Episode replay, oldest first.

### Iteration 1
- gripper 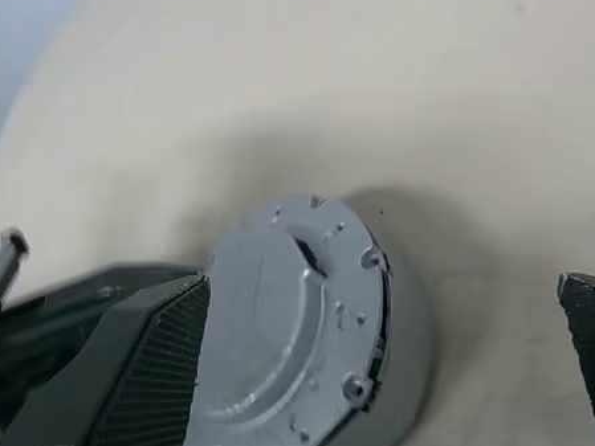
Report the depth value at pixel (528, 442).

13.1 centimetres.

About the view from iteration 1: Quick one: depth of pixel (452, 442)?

14.3 centimetres.


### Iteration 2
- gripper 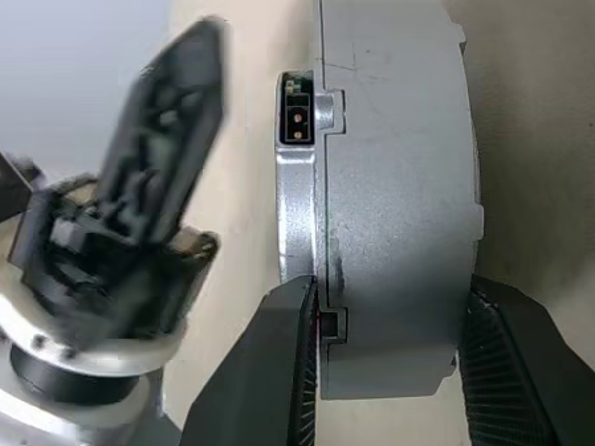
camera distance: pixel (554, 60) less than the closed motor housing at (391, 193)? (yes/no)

No.

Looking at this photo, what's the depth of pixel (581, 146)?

10.5 centimetres.

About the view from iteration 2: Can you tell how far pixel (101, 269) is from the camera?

16.8 centimetres.

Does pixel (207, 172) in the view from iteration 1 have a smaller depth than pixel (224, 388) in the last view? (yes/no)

No.

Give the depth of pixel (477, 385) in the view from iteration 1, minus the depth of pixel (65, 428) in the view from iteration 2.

-4.4 centimetres.

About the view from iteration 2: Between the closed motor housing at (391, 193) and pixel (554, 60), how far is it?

5.7 centimetres.

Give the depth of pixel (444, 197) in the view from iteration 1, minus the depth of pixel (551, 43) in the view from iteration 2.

6.7 centimetres.

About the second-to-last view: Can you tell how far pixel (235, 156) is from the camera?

28.7 centimetres.

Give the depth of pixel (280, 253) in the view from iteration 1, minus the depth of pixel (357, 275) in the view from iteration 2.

7.0 centimetres.

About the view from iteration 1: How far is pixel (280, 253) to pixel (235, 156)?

14.0 centimetres.

